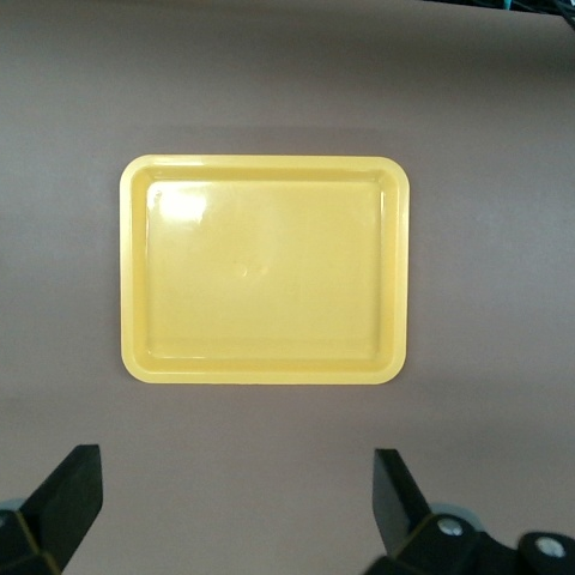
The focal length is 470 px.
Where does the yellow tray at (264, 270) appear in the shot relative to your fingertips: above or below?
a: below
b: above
b: above
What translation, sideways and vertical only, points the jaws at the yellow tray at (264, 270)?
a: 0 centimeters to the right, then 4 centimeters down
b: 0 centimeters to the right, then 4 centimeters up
b: 0 centimeters to the right, then 4 centimeters up
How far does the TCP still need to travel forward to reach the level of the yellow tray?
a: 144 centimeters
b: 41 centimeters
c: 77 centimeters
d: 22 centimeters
b: 41 centimeters
